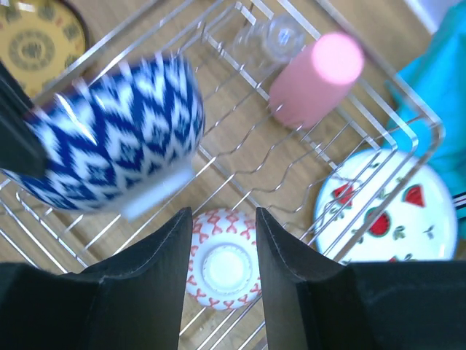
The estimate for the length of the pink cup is 12.3 cm.
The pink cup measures 6.8 cm across.
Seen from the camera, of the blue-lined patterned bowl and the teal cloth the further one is the teal cloth.
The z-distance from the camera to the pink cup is 27.2 cm.
